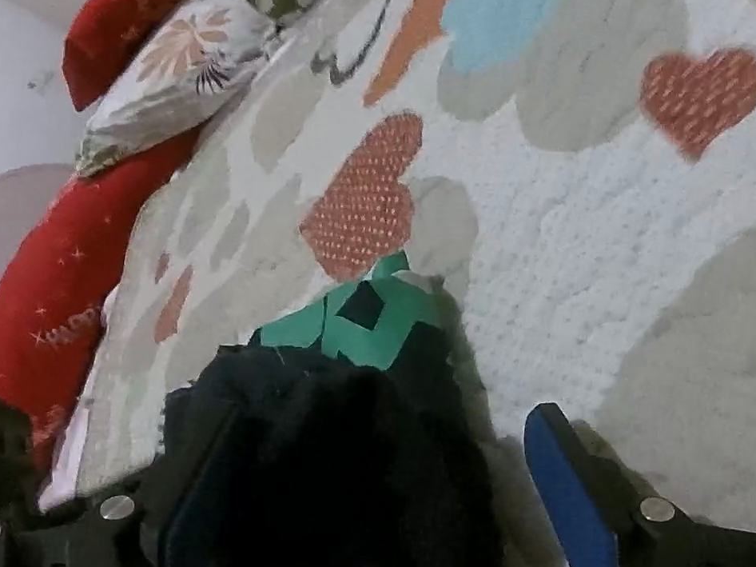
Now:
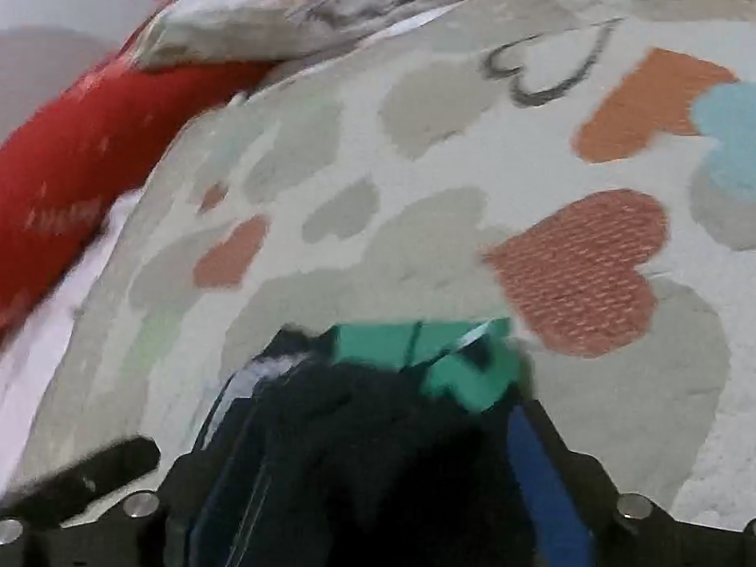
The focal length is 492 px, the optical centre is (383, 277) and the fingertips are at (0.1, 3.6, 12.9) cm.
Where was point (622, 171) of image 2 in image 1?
[390, 101]
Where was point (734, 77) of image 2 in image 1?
out of view
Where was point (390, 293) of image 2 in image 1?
[250, 286]
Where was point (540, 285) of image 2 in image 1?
[335, 232]
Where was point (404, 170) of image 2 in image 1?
[265, 182]
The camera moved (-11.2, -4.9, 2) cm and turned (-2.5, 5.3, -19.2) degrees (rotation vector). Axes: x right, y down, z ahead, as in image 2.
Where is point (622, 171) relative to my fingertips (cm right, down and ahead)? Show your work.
Match in image 1: (390, 101)
Lens distortion: too large to triangulate
Estimated depth ≈ 23.2 cm
Right of the camera ≈ 12.5 cm
Down from the camera ≈ -5.5 cm
Offset = (right, down, depth) - fingertips = (12.5, -5.5, 23.2) - (0.1, 3.6, 12.9) = (12.4, -9.1, 10.3) cm
Between the fingers? no
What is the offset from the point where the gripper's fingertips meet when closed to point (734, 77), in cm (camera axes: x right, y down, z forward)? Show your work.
Match in image 1: out of view, so can't triangulate
Estimated depth ≈ 21.2 cm
Right of the camera ≈ 20.2 cm
Down from the camera ≈ -11.5 cm
Offset = (right, down, depth) - fingertips = (20.2, -11.5, 21.2) - (0.1, 3.6, 12.9) = (20.1, -15.1, 8.3) cm
Between the fingers? no
